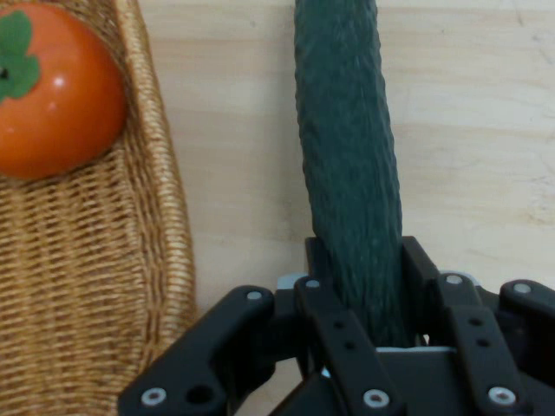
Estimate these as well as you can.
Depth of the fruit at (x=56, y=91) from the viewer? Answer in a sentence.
The fruit at (x=56, y=91) is at a depth of 0.243 metres.
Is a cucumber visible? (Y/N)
Y
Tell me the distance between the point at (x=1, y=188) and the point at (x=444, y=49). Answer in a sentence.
Taking depth into account, the point at (x=1, y=188) and the point at (x=444, y=49) are 0.263 metres apart.
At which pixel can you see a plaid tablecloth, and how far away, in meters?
There isn't a plaid tablecloth in this view.
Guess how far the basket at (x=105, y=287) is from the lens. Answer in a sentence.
The photo places the basket at (x=105, y=287) at a depth of 0.274 metres.
